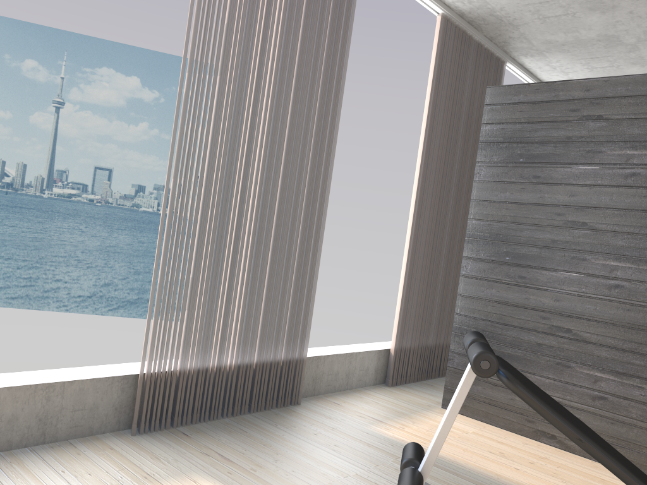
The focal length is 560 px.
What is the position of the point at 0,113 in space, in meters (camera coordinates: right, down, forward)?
(-16.39, -6.53, 28.48)

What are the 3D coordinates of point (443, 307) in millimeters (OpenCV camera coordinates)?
(969, 527, 4512)

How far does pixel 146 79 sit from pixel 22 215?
9710mm

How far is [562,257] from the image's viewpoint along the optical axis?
129 inches

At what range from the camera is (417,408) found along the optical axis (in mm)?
3624

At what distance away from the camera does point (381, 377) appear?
411 cm

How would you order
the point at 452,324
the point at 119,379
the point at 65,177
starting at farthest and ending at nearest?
the point at 65,177
the point at 452,324
the point at 119,379

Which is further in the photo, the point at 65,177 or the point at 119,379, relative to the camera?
the point at 65,177

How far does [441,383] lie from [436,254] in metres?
1.02

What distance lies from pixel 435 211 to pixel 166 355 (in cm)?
239

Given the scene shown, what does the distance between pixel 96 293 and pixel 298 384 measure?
29.6 metres

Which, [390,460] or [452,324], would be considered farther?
[452,324]

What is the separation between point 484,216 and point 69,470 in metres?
2.70

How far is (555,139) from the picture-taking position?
336 cm

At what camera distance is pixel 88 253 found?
1185 inches

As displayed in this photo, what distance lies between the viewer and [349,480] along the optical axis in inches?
94.3

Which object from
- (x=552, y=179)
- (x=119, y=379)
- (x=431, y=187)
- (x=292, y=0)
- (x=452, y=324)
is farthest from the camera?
(x=452, y=324)

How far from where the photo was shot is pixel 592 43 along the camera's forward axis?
4297mm

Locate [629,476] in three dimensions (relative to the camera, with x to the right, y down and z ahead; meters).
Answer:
(0.88, 0.67, 1.61)

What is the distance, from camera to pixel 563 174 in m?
3.31

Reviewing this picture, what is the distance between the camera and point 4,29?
92.9 ft

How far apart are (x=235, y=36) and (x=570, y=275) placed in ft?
7.42

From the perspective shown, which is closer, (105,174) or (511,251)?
(511,251)
